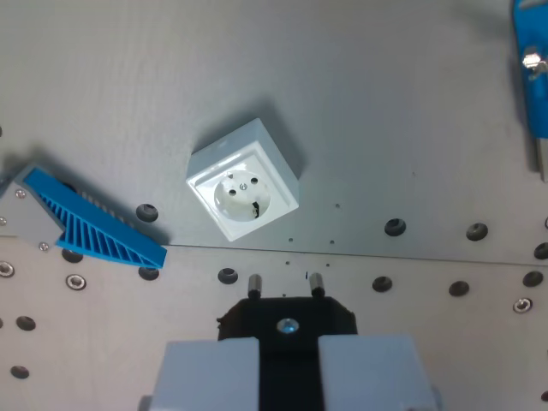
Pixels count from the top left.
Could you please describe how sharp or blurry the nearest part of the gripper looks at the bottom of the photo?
Blurry and out of focus
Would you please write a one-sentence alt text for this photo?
A robot's wrist camera looks down at a white power socket on a grey metal surface with holes, with blue parts at the sides.
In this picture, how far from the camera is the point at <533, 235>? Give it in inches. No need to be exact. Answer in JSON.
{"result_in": 18}
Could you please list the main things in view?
White power socket, blue ribbed part, another blue part, gripper, grey surface with holes
